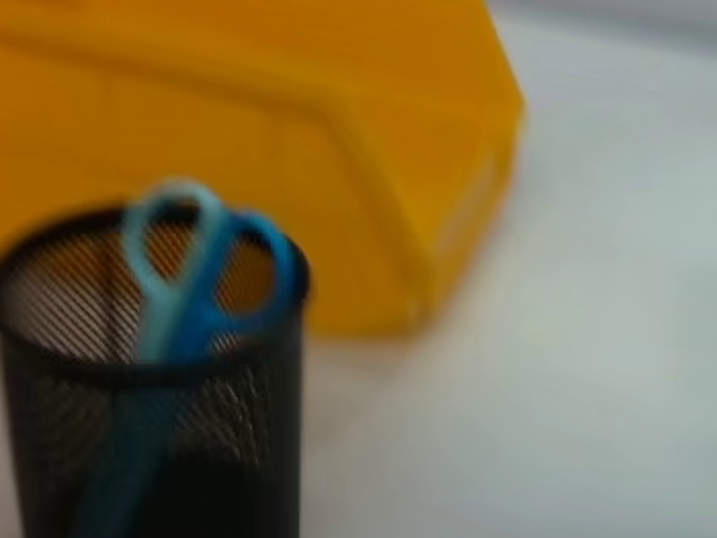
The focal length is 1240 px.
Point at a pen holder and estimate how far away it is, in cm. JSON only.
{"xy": [154, 434], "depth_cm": 31.2}
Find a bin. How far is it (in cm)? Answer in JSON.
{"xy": [187, 84], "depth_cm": 42.4}
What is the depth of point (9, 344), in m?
0.303
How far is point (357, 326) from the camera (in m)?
0.472
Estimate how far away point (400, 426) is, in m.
0.450
